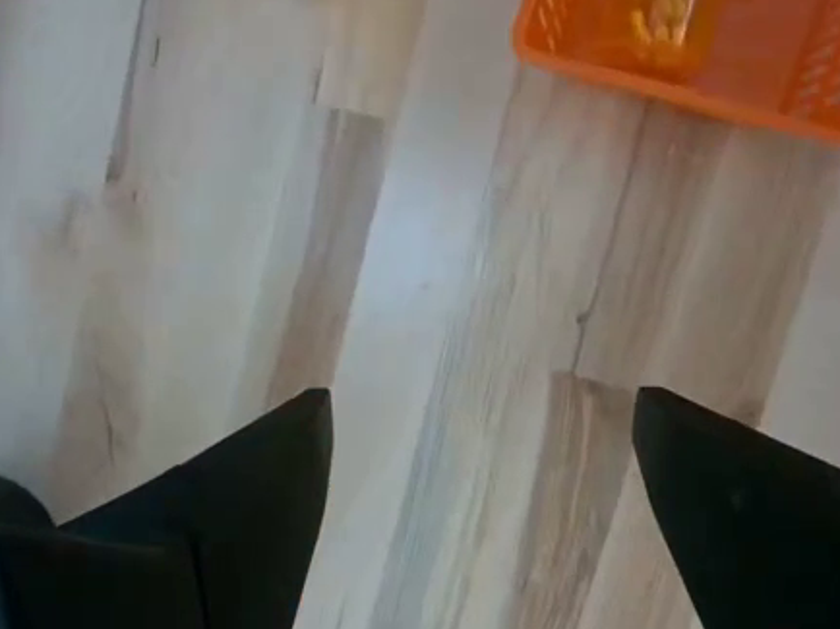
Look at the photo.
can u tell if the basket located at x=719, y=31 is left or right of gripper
right
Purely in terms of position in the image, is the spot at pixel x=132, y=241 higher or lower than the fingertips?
higher
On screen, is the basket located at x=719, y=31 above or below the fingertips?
above
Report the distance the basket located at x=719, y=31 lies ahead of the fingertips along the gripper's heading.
166 mm
